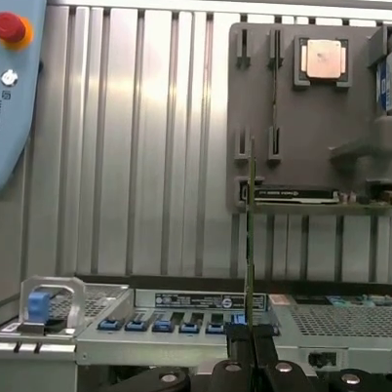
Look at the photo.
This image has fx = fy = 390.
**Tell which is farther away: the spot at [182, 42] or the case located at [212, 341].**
Probably the spot at [182, 42].

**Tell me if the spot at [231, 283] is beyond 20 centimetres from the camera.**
yes

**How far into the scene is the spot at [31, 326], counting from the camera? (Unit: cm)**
Looks like 28.4 centimetres.

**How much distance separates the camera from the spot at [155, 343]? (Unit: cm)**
27.1 centimetres, roughly.

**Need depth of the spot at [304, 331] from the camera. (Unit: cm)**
Maybe 29.8 centimetres.

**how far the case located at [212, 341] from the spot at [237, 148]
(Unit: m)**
About 0.209 metres apart.

